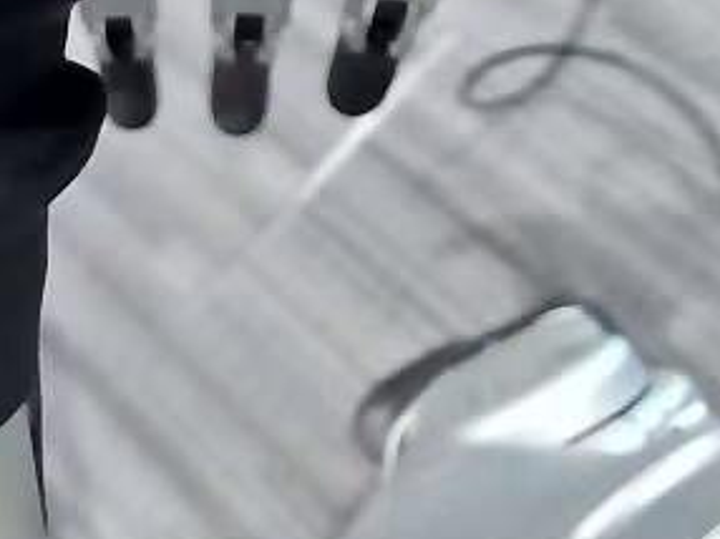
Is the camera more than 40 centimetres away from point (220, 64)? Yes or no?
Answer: No.
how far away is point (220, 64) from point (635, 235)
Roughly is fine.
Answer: Roughly 49 centimetres.
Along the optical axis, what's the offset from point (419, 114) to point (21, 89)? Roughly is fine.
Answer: Roughly -56 centimetres.
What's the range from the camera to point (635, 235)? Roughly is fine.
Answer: Roughly 60 centimetres.
